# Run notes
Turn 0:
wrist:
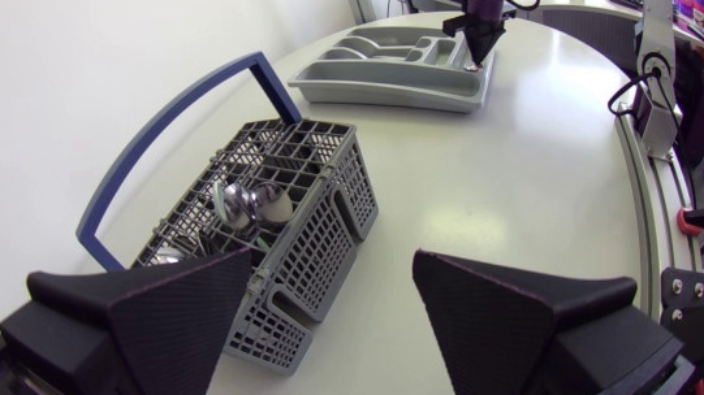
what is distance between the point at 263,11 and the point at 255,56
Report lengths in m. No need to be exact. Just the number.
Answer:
0.77
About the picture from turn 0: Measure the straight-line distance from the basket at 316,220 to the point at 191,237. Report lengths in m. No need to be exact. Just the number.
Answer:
0.11
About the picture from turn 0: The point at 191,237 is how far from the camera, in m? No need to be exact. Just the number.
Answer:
0.23
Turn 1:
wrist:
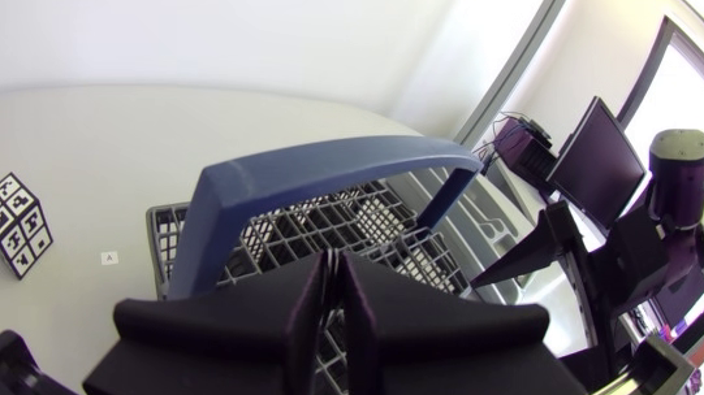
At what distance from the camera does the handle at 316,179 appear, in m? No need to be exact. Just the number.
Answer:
0.09
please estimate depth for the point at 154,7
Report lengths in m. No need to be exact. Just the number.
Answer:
0.34
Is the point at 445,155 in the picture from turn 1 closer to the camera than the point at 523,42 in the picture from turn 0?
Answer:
Yes.
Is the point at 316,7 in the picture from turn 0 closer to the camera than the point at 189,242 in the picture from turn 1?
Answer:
No.
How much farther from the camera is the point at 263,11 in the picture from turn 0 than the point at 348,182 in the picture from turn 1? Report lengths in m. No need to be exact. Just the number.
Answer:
0.67
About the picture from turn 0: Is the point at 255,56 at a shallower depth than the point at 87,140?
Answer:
Yes.
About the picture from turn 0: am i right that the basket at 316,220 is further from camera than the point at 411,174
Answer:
No.
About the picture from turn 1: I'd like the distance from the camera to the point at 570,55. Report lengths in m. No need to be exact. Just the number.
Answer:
1.53
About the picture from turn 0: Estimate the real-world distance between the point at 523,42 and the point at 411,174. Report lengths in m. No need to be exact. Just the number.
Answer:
0.49
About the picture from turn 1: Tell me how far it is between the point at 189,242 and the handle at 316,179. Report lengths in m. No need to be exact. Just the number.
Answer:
0.05
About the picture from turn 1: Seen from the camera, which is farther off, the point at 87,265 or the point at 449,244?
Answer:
point at 449,244
